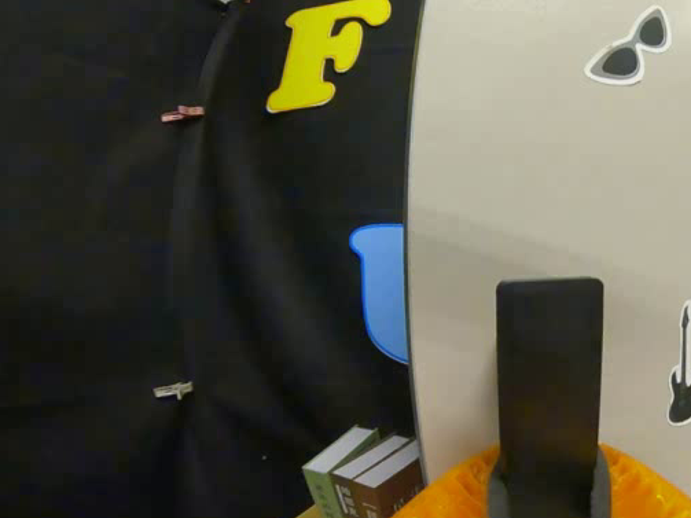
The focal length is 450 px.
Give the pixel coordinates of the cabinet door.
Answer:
[629,199]

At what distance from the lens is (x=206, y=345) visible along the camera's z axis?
105.5 centimetres

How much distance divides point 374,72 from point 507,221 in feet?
2.619

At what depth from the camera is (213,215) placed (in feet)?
3.396

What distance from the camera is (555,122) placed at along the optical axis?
0.395 feet

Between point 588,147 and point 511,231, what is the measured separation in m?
0.039

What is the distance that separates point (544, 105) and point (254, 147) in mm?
912

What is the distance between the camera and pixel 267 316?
0.923 metres

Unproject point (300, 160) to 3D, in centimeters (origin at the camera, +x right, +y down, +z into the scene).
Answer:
(-10.3, -21.9, 89.3)

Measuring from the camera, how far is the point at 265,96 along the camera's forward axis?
962 mm

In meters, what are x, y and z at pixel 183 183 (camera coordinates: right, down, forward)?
(-0.434, -0.204, 1.088)

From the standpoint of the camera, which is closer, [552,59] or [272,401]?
[552,59]

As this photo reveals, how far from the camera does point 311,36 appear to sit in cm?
91.0

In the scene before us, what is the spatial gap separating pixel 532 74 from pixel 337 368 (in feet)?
2.560

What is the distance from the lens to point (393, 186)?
78.2 cm

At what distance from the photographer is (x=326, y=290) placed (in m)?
0.851

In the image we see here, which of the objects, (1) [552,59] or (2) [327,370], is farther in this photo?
(2) [327,370]
